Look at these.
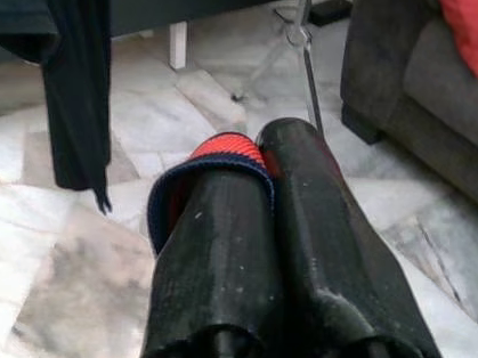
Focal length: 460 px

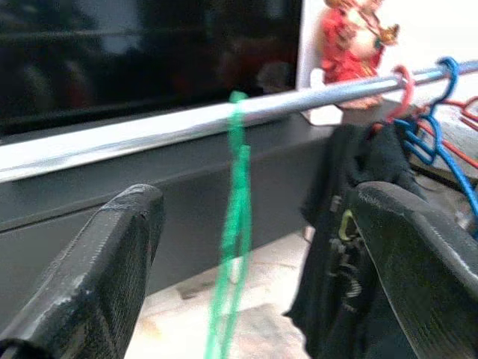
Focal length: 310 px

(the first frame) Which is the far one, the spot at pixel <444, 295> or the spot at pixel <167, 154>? the spot at pixel <167, 154>
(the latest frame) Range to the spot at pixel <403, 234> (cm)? 7.3 cm
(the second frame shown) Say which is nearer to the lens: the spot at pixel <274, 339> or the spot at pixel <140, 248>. the spot at pixel <140, 248>
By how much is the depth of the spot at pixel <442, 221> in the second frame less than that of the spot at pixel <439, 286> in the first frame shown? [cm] 94.0 cm
